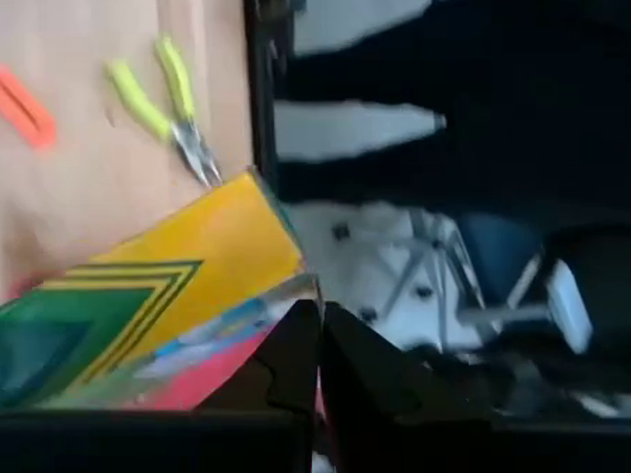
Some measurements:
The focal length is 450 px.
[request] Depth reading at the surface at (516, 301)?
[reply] 1371 mm
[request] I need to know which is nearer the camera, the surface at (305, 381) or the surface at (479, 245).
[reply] The surface at (305, 381)
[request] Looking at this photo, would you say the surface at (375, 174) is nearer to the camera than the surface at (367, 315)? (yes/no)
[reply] Yes
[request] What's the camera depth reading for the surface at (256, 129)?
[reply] 466 mm
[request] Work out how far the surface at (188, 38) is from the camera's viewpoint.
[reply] 407 mm
